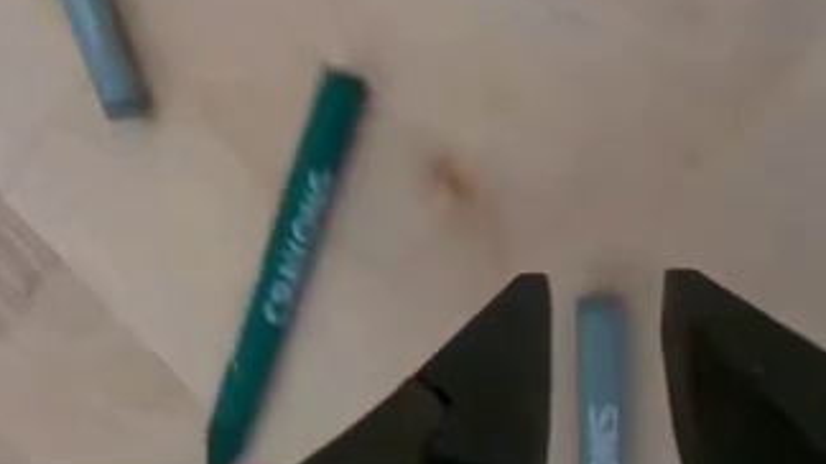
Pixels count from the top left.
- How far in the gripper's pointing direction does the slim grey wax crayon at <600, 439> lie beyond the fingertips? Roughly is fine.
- 3 cm
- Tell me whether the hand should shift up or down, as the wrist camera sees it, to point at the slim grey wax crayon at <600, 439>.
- down
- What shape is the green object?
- It is a long, thin cylinder that tapers at one end.
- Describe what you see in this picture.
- A dark green crayon and two blue-grey sticks lie on a pale beige surface, with two dark gripper fingers reaching in from the bottom.
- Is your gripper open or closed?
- The gripper is open.
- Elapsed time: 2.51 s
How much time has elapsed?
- The elapsed time is 2.51 s.
